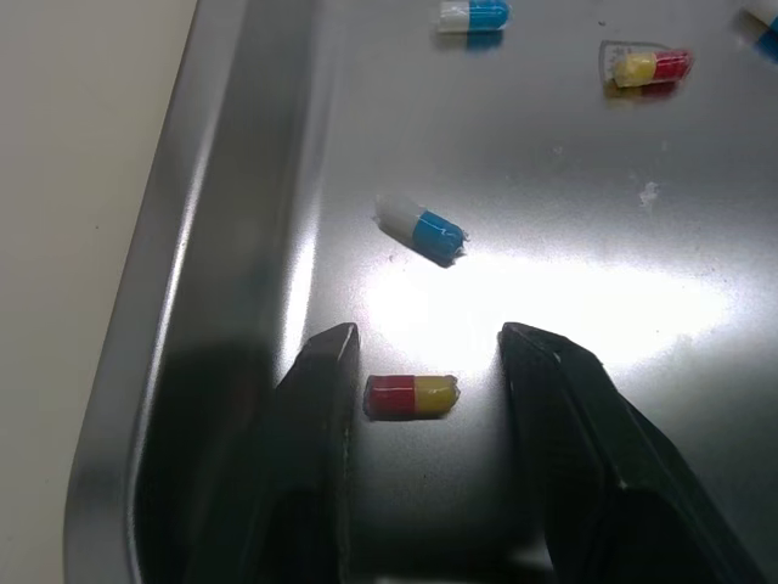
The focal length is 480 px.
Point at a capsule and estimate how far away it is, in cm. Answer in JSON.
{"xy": [393, 396], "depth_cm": 9.6}
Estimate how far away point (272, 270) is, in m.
0.11
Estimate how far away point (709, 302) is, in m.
0.11
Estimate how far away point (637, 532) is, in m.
0.06
